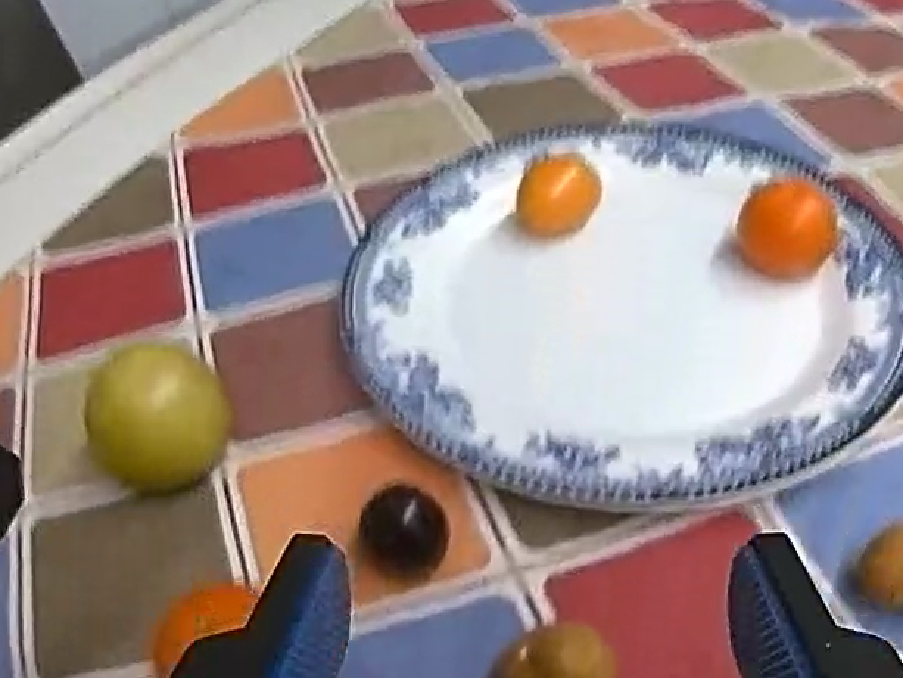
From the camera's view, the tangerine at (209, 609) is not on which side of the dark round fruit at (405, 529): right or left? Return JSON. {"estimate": "right"}
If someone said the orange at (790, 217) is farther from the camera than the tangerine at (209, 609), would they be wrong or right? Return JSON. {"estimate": "right"}
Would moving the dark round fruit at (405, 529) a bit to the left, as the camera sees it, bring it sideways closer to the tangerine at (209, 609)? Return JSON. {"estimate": "yes"}
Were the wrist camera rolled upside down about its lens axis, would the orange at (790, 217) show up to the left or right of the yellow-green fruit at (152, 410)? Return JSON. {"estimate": "left"}
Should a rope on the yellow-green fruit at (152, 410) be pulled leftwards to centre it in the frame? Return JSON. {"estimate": "no"}
